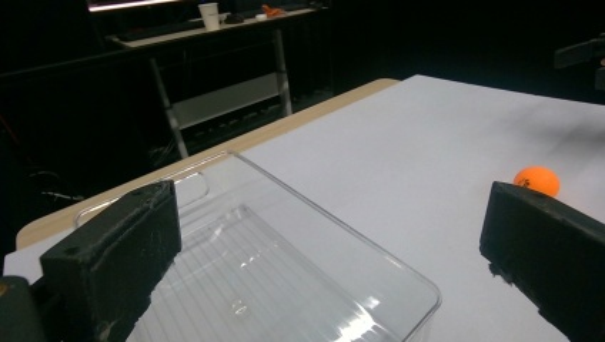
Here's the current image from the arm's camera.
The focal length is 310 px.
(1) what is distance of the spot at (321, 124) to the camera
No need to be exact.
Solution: 0.56 metres.
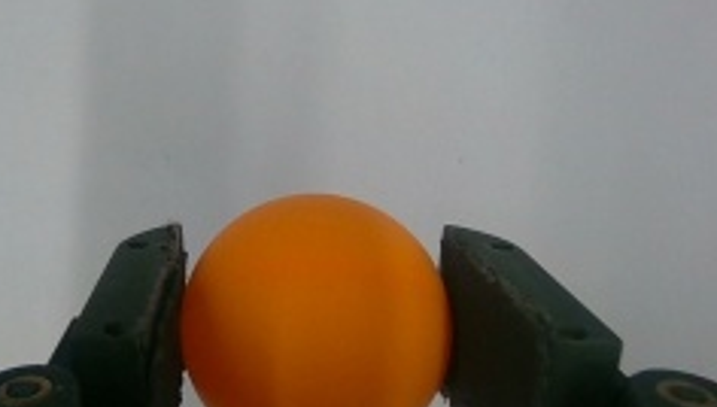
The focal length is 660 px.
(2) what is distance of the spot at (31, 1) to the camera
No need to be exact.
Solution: 0.30 metres.
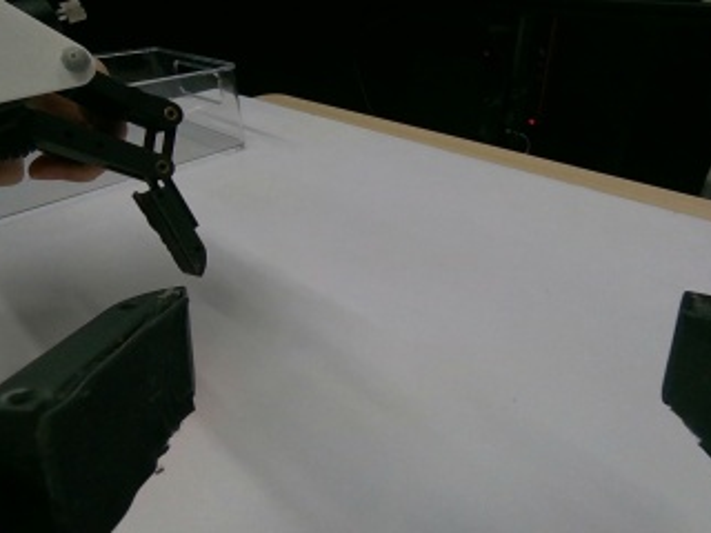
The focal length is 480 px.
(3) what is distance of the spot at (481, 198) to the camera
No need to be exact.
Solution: 0.38 metres.
